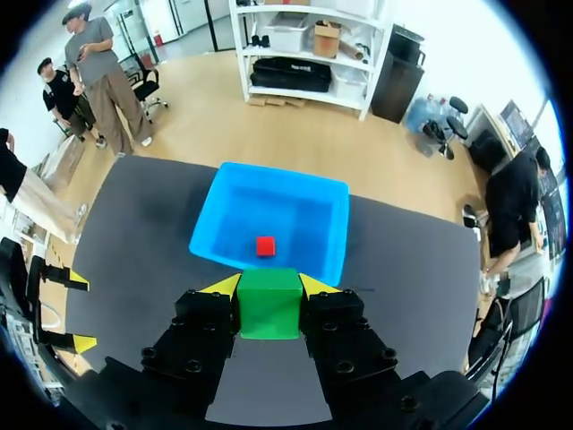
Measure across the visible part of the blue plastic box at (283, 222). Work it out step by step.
True size ≈ 22.6 cm
Edge pixels: (202, 208), (346, 234)
Size in pixels = √((346 − 202)² + (234 − 208)²) = 146 px
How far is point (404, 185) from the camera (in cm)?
119.3
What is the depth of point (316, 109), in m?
1.532
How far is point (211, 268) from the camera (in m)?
0.320
